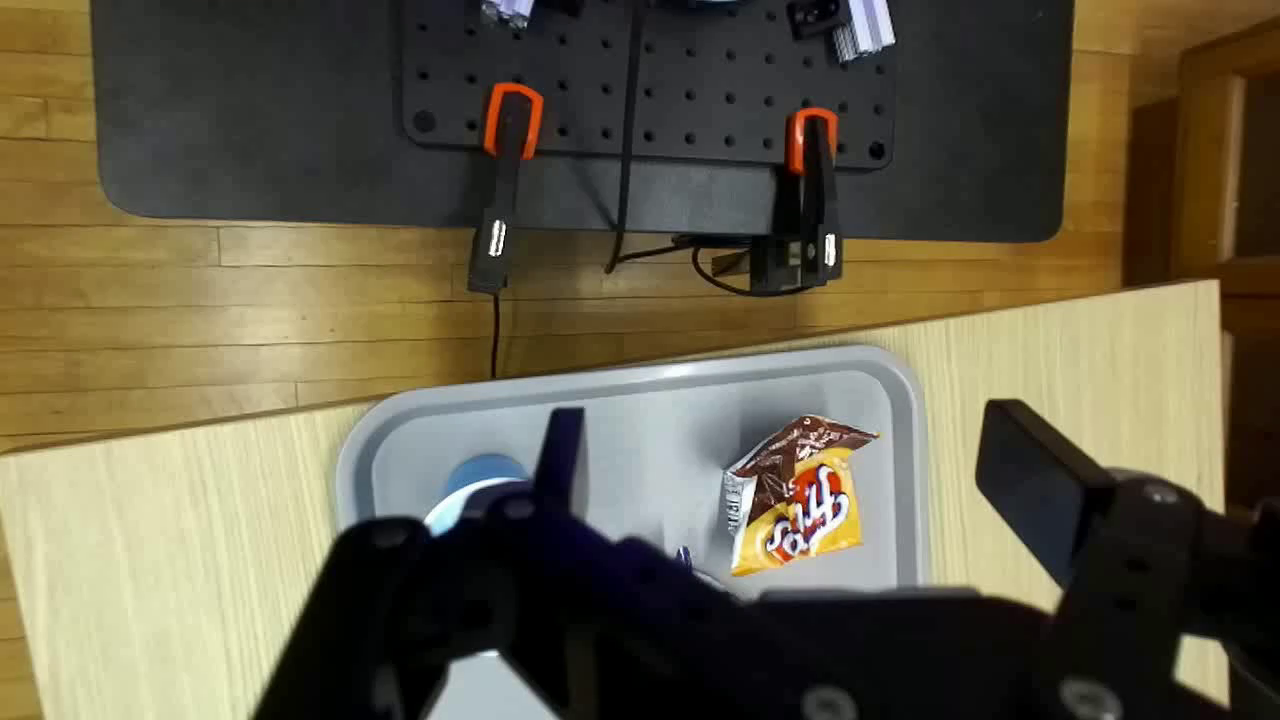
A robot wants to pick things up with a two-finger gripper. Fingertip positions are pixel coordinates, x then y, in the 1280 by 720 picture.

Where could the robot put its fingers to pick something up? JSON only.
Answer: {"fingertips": [[474, 180], [533, 192]]}

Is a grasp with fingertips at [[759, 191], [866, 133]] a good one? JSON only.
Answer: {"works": true}

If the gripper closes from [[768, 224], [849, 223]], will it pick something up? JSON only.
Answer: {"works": true}

